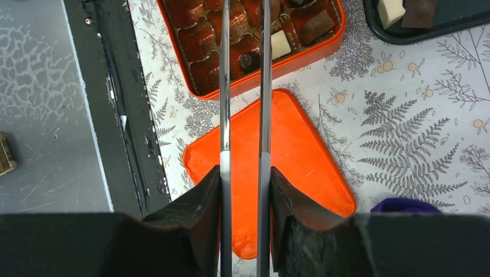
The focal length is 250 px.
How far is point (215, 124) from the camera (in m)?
0.352
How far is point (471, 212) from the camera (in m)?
0.269
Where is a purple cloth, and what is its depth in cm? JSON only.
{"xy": [392, 205], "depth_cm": 28.3}
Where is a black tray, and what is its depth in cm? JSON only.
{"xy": [461, 14], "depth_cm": 25.1}
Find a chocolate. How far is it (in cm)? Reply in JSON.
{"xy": [422, 14], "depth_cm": 24.5}
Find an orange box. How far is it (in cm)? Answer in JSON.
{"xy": [186, 14], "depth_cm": 31.4}
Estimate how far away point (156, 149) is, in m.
0.388
